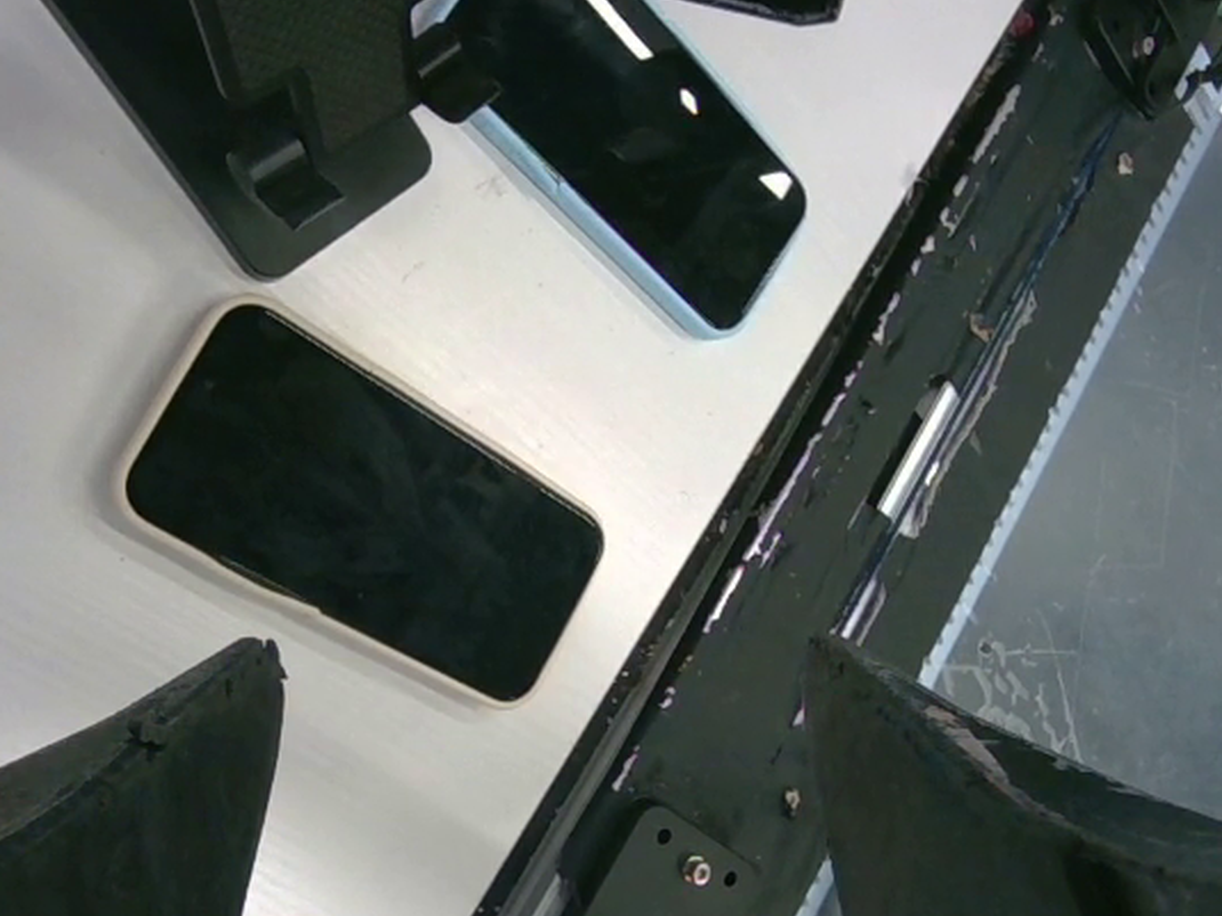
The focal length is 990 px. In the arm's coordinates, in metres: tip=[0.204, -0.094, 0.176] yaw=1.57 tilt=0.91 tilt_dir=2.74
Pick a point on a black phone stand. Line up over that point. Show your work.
Black phone stand: at (270, 74)
Going straight down, the gripper lands at: (301, 563)
Gap right in the image: about -0.021 m
Gap up in the image: about 0.113 m
Image right, in the arm's axes = (cos(yaw), sin(yaw)) = (cos(1.57), sin(1.57)) = (0.001, 1.000)
Image up, in the arm's axes = (-sin(yaw), cos(yaw)) = (-1.000, 0.001)
Move = gap right * image right + gap up * image up = -0.021 * (0.001, 1.000) + 0.113 * (-1.000, 0.001) = (-0.113, -0.021) m
Target = tip + move = (0.204, -0.094) + (-0.113, -0.021) = (0.091, -0.115) m
Distance to move = sqrt((-0.113)^2 + (-0.021)^2) = 0.115 m
Already lined up (within 0.02 m)? 0.115 >= 0.02, so no
